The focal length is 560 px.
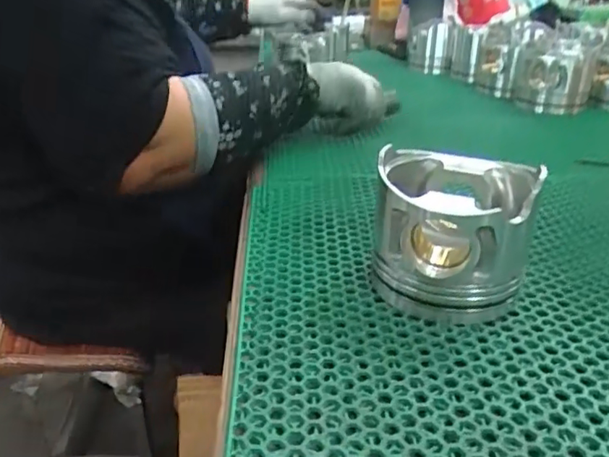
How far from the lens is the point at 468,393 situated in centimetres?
33.1

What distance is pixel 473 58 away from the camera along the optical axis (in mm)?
1072

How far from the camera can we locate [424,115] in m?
0.854

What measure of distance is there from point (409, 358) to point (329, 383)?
0.056m

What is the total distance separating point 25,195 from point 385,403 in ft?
1.757

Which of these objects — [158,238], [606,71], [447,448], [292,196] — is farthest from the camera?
[606,71]

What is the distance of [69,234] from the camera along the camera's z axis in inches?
27.31

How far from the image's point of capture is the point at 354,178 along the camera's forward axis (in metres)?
0.614

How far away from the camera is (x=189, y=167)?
641 millimetres

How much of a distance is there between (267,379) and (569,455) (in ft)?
0.557

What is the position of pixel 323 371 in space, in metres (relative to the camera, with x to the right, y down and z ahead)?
(0.012, 0.089, 0.349)

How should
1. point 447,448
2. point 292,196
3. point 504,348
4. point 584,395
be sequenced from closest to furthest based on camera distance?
point 447,448
point 584,395
point 504,348
point 292,196

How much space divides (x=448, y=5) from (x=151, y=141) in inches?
37.04

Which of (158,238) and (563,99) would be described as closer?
(158,238)

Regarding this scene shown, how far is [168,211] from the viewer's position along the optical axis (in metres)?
0.721

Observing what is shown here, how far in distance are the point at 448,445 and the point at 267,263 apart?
0.218 m

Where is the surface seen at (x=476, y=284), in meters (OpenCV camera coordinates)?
(0.115, 0.037, 0.375)

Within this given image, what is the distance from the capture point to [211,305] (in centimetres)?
72.2

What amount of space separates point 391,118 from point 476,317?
46.1 centimetres

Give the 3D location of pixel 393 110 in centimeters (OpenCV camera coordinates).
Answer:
(12.6, -16.8, 79.8)

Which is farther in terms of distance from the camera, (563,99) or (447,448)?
(563,99)

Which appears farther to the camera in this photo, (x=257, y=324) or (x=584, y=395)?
(x=257, y=324)

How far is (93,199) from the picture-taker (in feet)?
2.038
